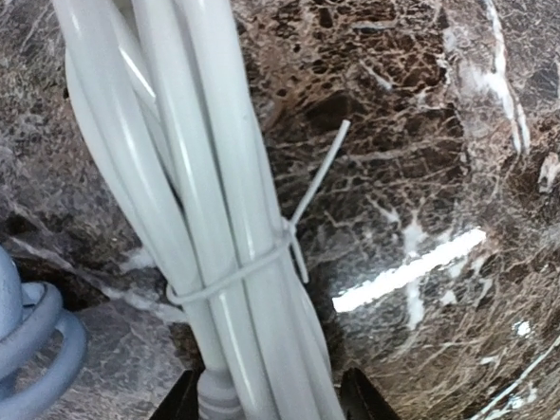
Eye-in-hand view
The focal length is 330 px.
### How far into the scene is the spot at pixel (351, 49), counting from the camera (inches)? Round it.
3 in

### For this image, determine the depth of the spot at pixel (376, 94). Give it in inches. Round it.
3 in

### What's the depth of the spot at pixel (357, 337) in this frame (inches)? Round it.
4 in

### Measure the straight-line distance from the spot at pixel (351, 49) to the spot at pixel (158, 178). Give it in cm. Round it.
6 cm

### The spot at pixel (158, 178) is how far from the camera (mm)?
60 mm

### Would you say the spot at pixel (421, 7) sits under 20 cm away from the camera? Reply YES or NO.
YES

